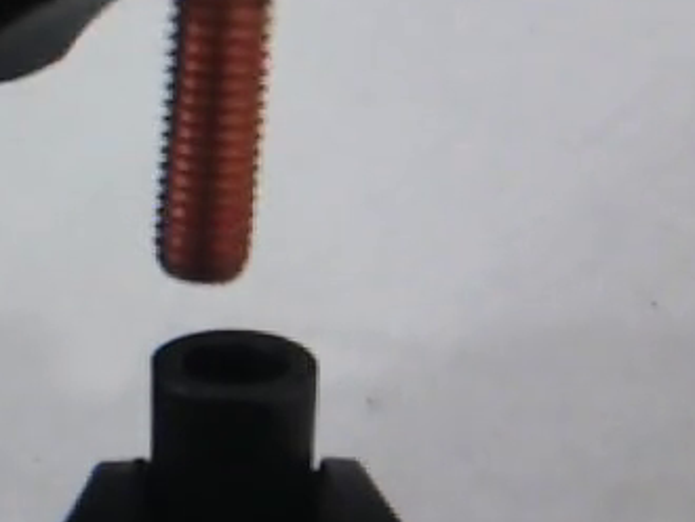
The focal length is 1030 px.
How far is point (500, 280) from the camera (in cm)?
30.8
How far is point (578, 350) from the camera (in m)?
0.279
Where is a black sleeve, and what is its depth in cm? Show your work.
Position in the image: (230, 506)
Opposite edges: (147, 503), (314, 506)
Apparent span = √((314 − 147)² + (506 − 503)²) = 167 px
Actual span ≈ 1.7 cm
Depth = focal length × actual span ÷ apparent span = 1030 × 1.7 ÷ 167 = 10.5 cm
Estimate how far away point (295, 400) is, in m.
0.103
